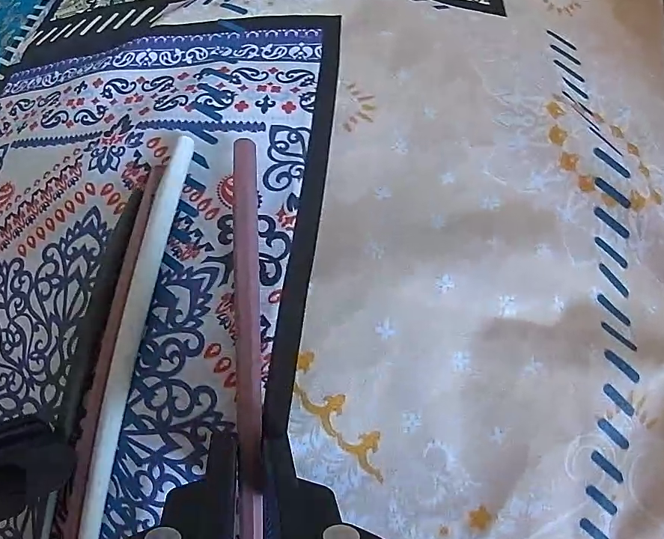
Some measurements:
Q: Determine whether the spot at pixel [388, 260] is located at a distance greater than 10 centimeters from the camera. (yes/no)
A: yes
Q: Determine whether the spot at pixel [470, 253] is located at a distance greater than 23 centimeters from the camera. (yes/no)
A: no
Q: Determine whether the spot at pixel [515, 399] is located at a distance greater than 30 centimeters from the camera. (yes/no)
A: no
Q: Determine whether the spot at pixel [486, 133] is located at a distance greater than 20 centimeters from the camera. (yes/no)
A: no
